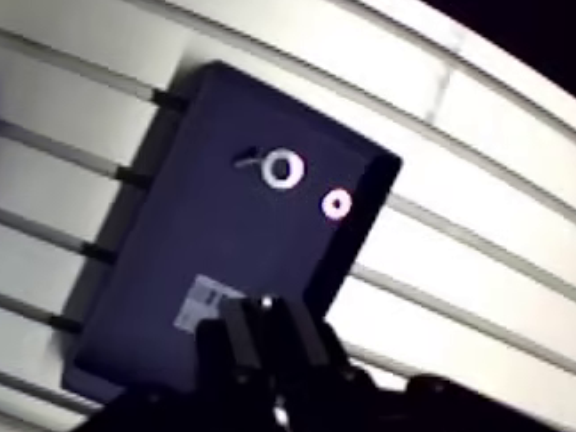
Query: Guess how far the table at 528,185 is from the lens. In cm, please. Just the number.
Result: 47
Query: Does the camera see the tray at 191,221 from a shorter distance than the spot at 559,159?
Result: Yes
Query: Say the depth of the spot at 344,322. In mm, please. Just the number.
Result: 440
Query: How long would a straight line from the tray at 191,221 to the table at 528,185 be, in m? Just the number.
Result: 0.24
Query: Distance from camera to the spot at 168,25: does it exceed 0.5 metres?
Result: No
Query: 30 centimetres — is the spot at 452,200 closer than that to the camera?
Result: No
